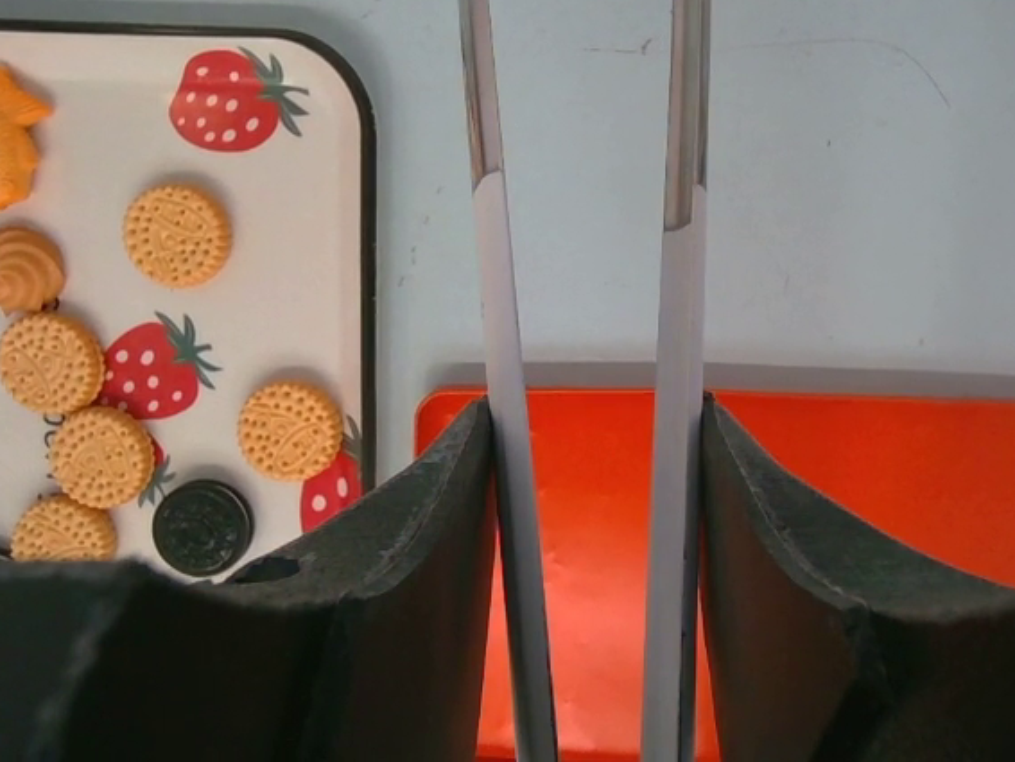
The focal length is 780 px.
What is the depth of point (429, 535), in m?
0.085
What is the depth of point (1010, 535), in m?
0.372
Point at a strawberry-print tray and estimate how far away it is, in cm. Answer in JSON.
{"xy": [260, 135], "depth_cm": 35.7}
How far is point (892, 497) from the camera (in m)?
0.371
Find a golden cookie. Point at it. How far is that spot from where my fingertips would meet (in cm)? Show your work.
Where the fingertips would meet: pixel (598, 419), depth ≈ 14.9 cm
Golden cookie: pixel (291, 416), depth ≈ 36.2 cm
Ahead = object depth - fingertip depth = 36.2 - 14.9 = 21.3 cm
Right of the fingertips ≈ -14.7 cm
Down from the fingertips ≈ 2.3 cm
Distance = sqrt(ahead^2 + right^2 + down^2) = sqrt(21.3^2 + (-14.7)^2 + 2.3^2) = 26.0 cm
